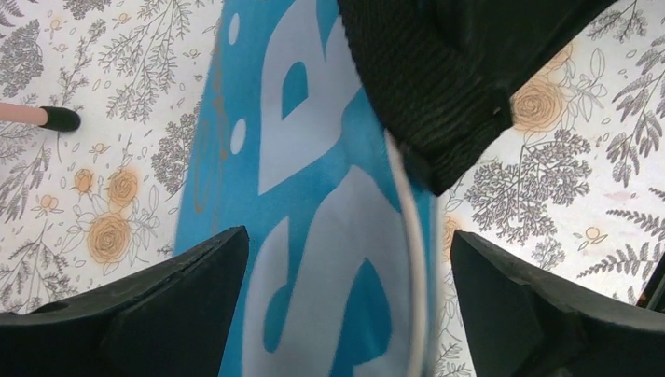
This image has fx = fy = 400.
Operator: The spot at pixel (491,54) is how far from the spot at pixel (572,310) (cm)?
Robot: 5.1
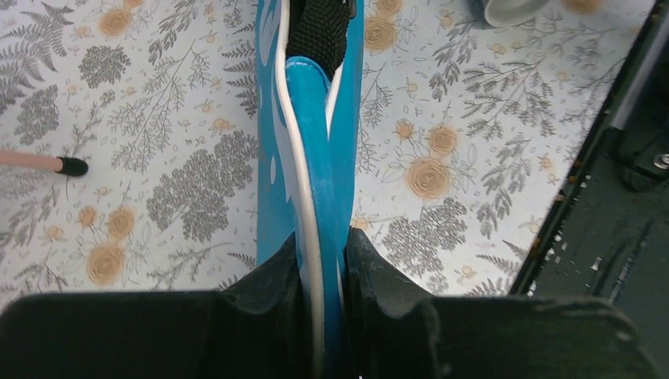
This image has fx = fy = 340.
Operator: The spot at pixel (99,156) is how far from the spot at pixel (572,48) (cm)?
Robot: 50.9
